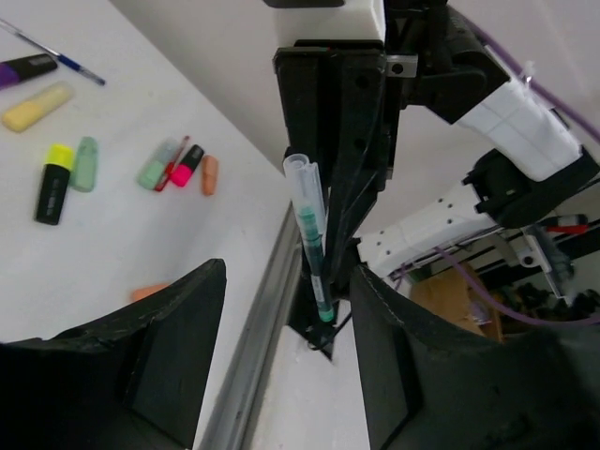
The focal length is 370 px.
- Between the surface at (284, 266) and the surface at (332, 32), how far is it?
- The distance is about 51.5 cm.
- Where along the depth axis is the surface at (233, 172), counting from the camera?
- The surface at (233, 172) sits about 70.0 cm away.
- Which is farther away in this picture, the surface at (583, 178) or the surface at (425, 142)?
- Probably the surface at (425, 142).
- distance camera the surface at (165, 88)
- 66.9 cm or so.
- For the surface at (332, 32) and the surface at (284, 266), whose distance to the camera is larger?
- The surface at (284, 266) lies farther out.
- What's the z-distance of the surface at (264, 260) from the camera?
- 64.5 cm from the camera.
